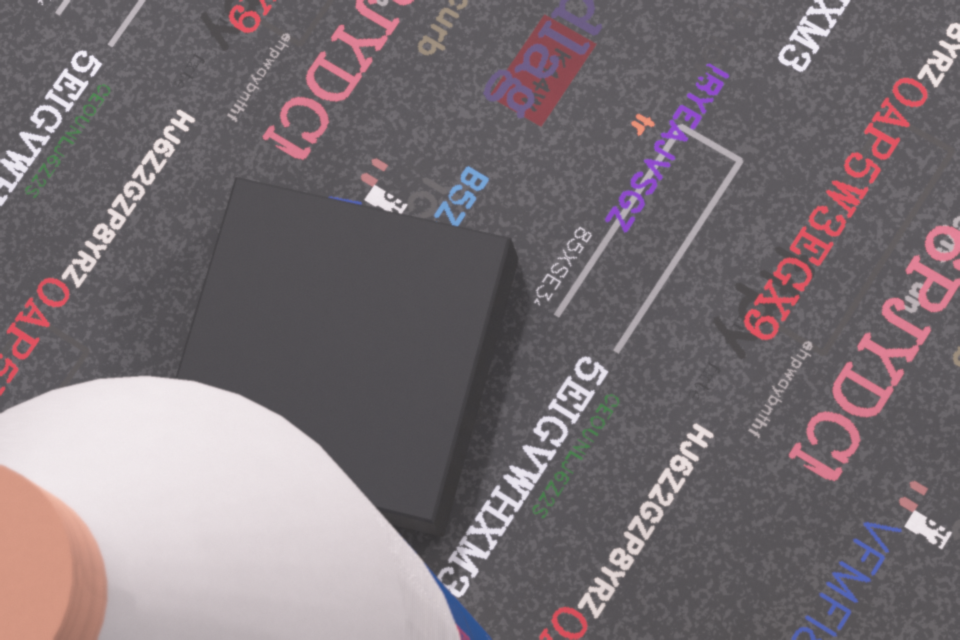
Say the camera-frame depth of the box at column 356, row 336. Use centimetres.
The range from the camera to the box at column 356, row 336 is 59.2 centimetres.
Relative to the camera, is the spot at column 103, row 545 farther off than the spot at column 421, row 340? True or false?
False
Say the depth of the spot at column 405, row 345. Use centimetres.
Measured from the camera, the spot at column 405, row 345 is 59.0 centimetres away.
